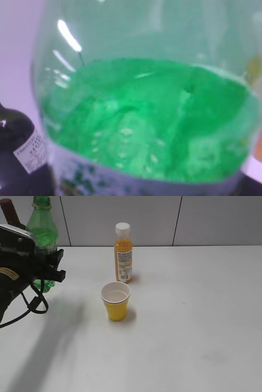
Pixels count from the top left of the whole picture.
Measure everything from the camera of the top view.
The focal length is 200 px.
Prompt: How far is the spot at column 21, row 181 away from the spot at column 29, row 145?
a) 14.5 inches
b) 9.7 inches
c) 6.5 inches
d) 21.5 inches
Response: c

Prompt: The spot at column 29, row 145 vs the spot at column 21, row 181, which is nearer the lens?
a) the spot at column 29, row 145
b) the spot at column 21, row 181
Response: b

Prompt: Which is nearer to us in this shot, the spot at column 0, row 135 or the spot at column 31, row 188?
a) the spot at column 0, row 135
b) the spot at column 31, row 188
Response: b

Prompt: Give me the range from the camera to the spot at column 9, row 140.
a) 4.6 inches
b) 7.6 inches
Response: b

